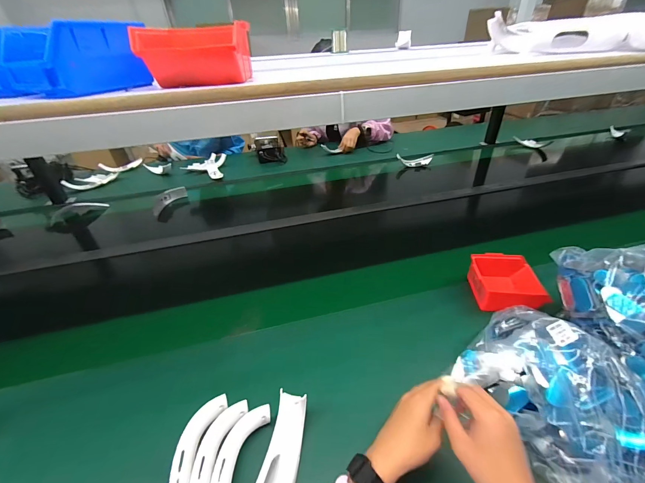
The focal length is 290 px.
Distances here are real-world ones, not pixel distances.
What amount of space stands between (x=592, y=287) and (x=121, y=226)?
1528 millimetres

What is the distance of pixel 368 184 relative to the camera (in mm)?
1739

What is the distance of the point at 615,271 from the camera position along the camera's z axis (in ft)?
1.51

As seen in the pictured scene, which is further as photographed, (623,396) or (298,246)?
(298,246)

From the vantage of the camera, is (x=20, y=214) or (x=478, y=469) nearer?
(x=478, y=469)

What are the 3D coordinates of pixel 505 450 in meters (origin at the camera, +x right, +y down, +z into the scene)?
(0.184, 0.210, 0.285)

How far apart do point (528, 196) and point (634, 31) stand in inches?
48.22

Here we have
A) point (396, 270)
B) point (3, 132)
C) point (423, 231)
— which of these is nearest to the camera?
point (396, 270)

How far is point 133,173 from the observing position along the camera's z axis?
52.28 inches

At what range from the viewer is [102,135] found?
4.897 feet

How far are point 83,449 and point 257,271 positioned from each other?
1.47m

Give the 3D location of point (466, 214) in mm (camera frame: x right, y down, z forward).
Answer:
(871, -162, 1724)

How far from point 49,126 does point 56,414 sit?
1.36 meters

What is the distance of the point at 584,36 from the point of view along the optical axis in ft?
1.61

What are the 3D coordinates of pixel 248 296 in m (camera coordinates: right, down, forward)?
(-0.169, 0.124, 0.662)

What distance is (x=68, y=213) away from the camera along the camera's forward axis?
1.09 metres

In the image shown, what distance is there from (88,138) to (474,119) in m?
2.62

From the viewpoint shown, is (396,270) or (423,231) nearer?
(396,270)

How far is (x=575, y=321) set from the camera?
0.49m

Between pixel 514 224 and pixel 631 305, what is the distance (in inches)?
54.16

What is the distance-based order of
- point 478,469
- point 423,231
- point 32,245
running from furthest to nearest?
1. point 423,231
2. point 32,245
3. point 478,469

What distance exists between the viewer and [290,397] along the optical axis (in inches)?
17.10

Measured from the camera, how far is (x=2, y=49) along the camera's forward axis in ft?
1.16
